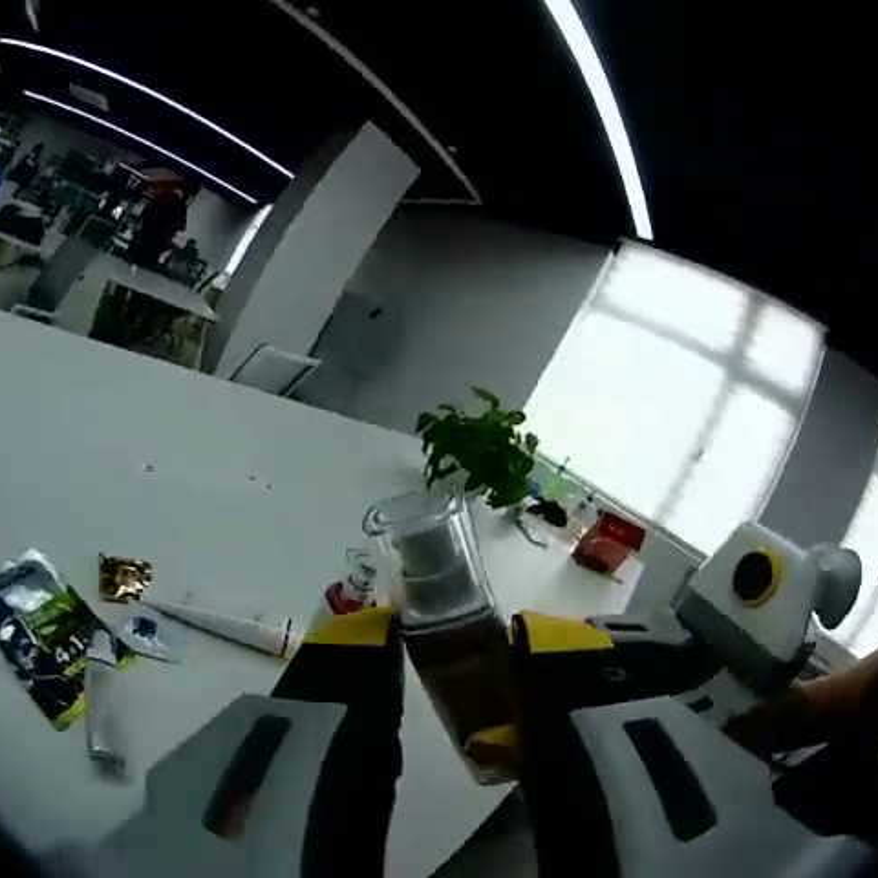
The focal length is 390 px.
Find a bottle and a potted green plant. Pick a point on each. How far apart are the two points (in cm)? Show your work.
Bottle: pixel (441, 622), depth ~ 9.4 cm
Potted green plant: pixel (478, 445), depth ~ 105.3 cm
Offset in the image plane ~ 6.4 cm
Depth offset = 105.3 - 9.4 = 95.9 cm
Distance = sqrt(offset in the image plane**2 + depth offset**2) = sqrt(6.4**2 + 95.9**2) = 96.1 cm
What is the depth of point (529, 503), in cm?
131.7
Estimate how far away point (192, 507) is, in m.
0.444
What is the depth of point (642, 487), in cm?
228.6
